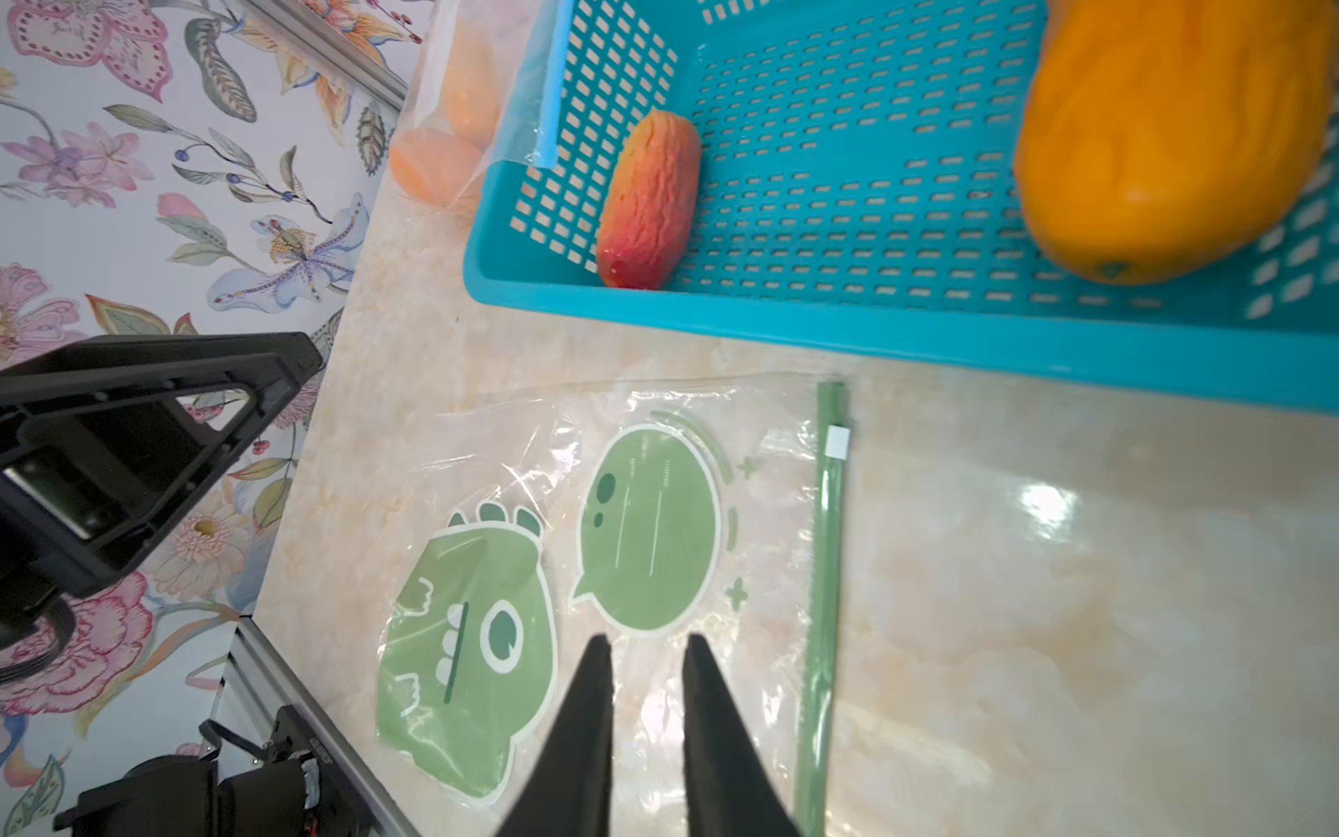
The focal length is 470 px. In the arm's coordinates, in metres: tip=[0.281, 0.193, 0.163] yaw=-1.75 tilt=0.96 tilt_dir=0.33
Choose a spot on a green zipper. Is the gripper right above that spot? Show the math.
Green zipper: at (820, 655)
Going straight down, the gripper lands at: (847, 621)
Offset right in the image ~ -0.014 m
Offset up in the image ~ -0.015 m
Image right, in the arm's axes = (cos(yaw), sin(yaw)) = (cos(-1.75), sin(-1.75)) = (-0.178, -0.984)
Image up, in the arm's axes = (-sin(yaw), cos(yaw)) = (0.984, -0.178)
Move = offset right * image right + offset up * image up = -0.014 * (-0.178, -0.984) + (-0.015) * (0.984, -0.178) = (-0.012, 0.016) m
New position = tip + move = (0.281, 0.193) + (-0.012, 0.016) = (0.269, 0.209) m
Length of the move = sqrt((-0.012)**2 + 0.016**2) = 0.02000 m
Lined up (within 0.02 m)? 0.02000 >= 0.02, so no
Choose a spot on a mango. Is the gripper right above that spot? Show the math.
Mango: at (653, 190)
Going straight down, the gripper lands at: (847, 621)
Offset right in the image ~ -0.068 m
Offset up in the image ~ 0.214 m
Image right, in the arm's axes = (cos(yaw), sin(yaw)) = (cos(-1.75), sin(-1.75)) = (-0.178, -0.984)
Image up, in the arm's axes = (-sin(yaw), cos(yaw)) = (0.984, -0.178)
Move = offset right * image right + offset up * image up = -0.068 * (-0.178, -0.984) + 0.214 * (0.984, -0.178) = (0.223, 0.029) m
New position = tip + move = (0.281, 0.193) + (0.223, 0.029) = (0.504, 0.222) m
Length of the move = sqrt(0.223**2 + 0.029**2) = 0.225 m
Lined up (within 0.02 m)? 0.225 >= 0.02, so no
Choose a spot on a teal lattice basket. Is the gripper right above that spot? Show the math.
Teal lattice basket: at (862, 245)
Going straight down, the gripper lands at: (847, 621)
Offset right in the image ~ 0.030 m
Offset up in the image ~ 0.168 m
Image right, in the arm's axes = (cos(yaw), sin(yaw)) = (cos(-1.75), sin(-1.75)) = (-0.178, -0.984)
Image up, in the arm's axes = (-sin(yaw), cos(yaw)) = (0.984, -0.178)
Move = offset right * image right + offset up * image up = 0.030 * (-0.178, -0.984) + 0.168 * (0.984, -0.178) = (0.160, -0.059) m
New position = tip + move = (0.281, 0.193) + (0.160, -0.059) = (0.441, 0.134) m
Length of the move = sqrt(0.160**2 + (-0.059)**2) = 0.171 m
Lined up (within 0.02 m)? 0.171 >= 0.02, so no
